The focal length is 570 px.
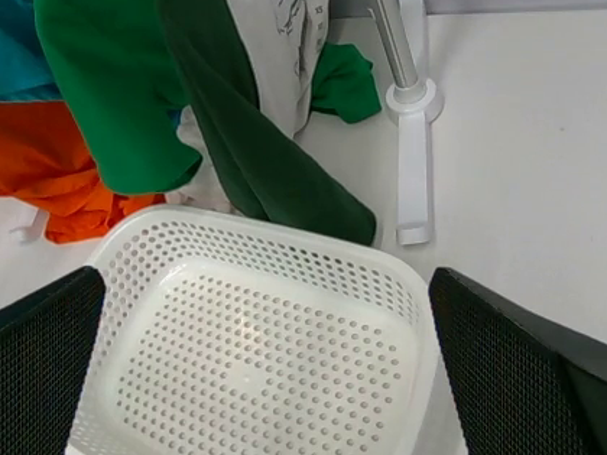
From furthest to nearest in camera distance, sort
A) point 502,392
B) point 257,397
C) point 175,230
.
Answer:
point 175,230 > point 257,397 > point 502,392

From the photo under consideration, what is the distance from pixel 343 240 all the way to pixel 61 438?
372mm

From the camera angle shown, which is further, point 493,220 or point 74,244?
point 74,244

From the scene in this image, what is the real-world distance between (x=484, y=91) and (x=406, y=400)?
0.34 meters

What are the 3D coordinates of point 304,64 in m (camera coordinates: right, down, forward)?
(0.001, -0.186, 0.636)

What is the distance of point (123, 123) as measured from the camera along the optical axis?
445 mm

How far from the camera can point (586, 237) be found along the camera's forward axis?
0.50 m

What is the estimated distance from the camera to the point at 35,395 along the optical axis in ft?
0.34

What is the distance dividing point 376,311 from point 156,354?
23.1cm

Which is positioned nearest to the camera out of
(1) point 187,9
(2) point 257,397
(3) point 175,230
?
(1) point 187,9

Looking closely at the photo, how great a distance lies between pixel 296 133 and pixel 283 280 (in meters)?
0.20

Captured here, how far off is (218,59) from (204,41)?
0.02m

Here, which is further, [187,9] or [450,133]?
[450,133]

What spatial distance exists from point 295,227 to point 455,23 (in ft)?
1.20

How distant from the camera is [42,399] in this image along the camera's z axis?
0.354 ft

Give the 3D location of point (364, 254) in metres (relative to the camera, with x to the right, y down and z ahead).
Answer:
(0.049, 0.022, 0.465)

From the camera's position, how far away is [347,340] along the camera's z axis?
517 mm

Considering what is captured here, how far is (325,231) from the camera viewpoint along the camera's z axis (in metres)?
0.50

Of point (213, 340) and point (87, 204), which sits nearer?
point (213, 340)

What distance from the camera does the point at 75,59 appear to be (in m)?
0.41

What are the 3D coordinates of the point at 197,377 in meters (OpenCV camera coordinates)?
(-0.103, 0.145, 0.547)

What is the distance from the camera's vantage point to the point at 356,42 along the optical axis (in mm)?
732

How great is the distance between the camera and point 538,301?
483 millimetres
